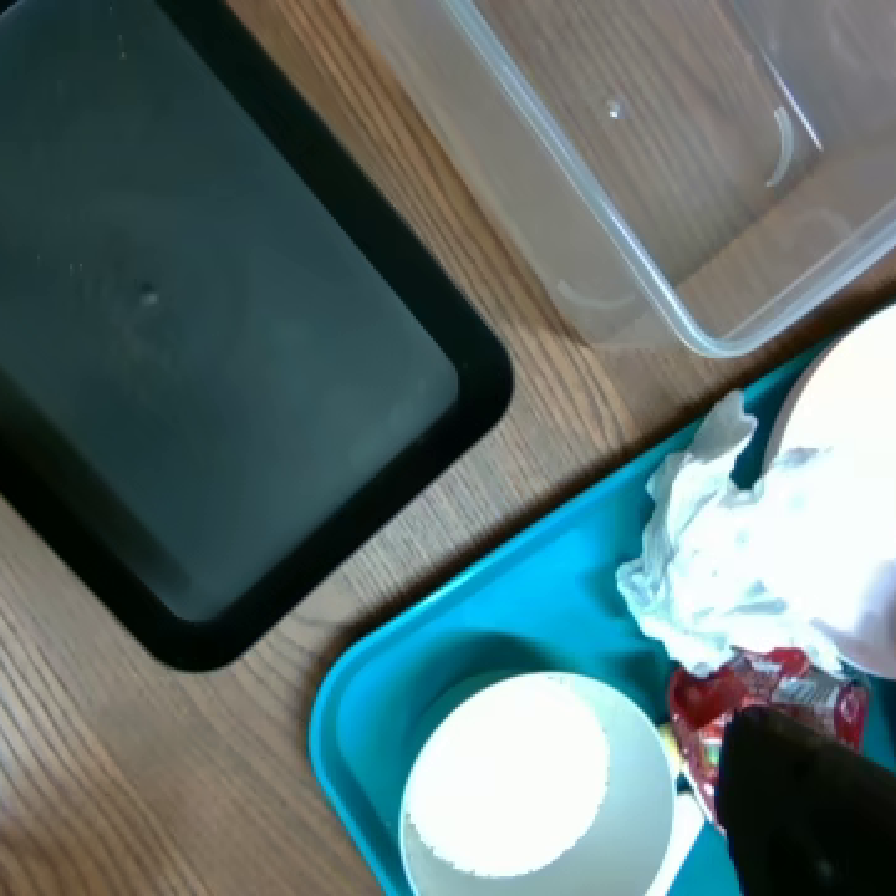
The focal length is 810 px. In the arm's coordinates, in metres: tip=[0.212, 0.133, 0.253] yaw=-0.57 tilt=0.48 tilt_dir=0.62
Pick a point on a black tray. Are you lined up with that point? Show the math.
Black tray: pixel (205, 474)
Where the gripper would land: (224, 518)
Gap right in the image ≈ -0.008 m
Gap up in the image ≈ 0.018 m
Image right, in the arm's axes = (cos(yaw), sin(yaw)) = (cos(-0.57), sin(-0.57)) = (0.842, -0.540)
Image up, in the arm's axes = (-sin(yaw), cos(yaw)) = (0.540, 0.842)
Move = gap right · image right + gap up · image up = -0.008 · (0.842, -0.540) + 0.018 · (0.540, 0.842) = (0.003, 0.019) m
Target = tip + move = (0.212, 0.133) + (0.003, 0.019) = (0.215, 0.152) m
Distance to move = √(0.003² + 0.019²) = 0.019 m
Lined up (within 0.02 m)? 0.019 < 0.02, so yes
